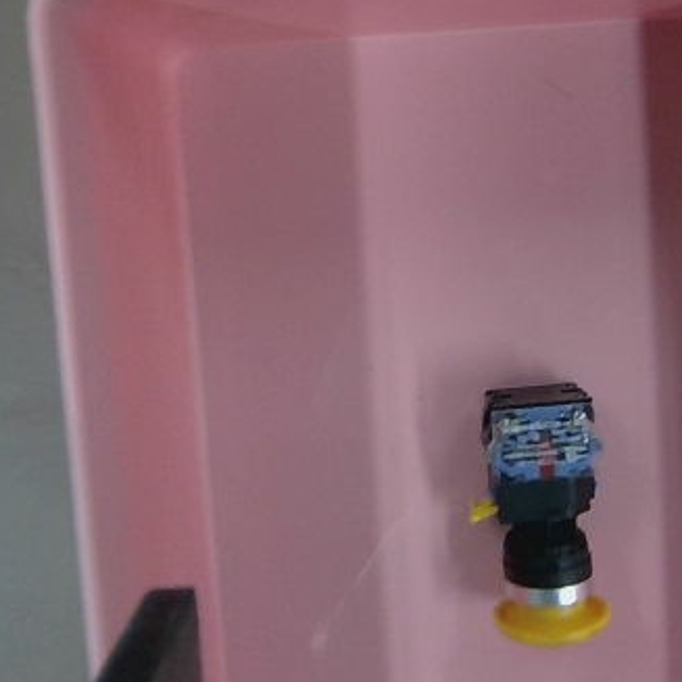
I'm teleoperating. How do I nudge the gripper in its own frame to get to the pink tray at 119,274? I'd say 9.3 cm to the left, 4.2 cm up and 10.8 cm forward.
Would the button at 549,516 remain out ahead of the end effector after it moves 30 cm forward? no
The button at 549,516 sideways from the fingers: how far? I'd say 2.9 cm to the right.
